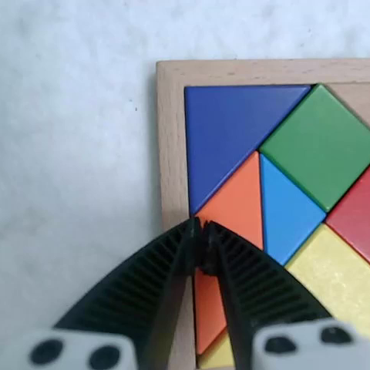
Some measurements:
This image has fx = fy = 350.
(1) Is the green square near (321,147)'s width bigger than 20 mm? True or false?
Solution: true
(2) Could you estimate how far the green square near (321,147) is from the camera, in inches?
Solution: Seen from the camera, the green square near (321,147) lies at a depth of 5.2 in.
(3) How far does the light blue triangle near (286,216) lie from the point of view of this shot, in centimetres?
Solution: Seen from the camera, the light blue triangle near (286,216) lies at a depth of 12.8 cm.
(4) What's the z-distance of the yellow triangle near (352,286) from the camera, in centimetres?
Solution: Relative to the camera, the yellow triangle near (352,286) sits at a depth of 13.1 cm.
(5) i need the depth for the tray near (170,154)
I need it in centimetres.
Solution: The tray near (170,154) appears at a camera distance of 12.7 cm.
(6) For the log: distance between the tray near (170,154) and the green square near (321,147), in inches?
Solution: The distance from the tray near (170,154) to the green square near (321,147) is 2.2 in.
